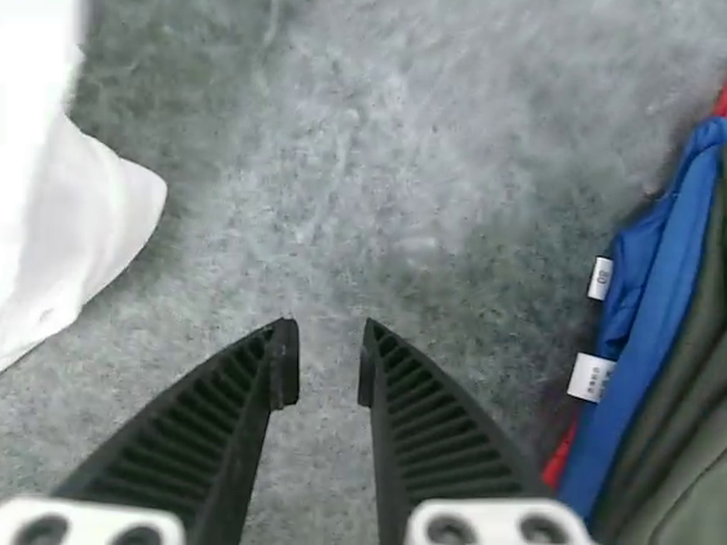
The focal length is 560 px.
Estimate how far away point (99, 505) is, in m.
0.074
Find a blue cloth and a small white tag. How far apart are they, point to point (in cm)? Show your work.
Blue cloth: pixel (656, 253), depth ≈ 16.5 cm
Small white tag: pixel (592, 372), depth ≈ 17.4 cm
Gap in the image plane ≈ 3.9 cm
Depth gap = 17.4 - 16.5 = 0.9 cm
Straight-line distance = √(gap in the image plane² + depth gap²) = √(3.9² + 0.9²) = 4.0 cm
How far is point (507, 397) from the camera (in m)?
0.192
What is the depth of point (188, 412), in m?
0.097
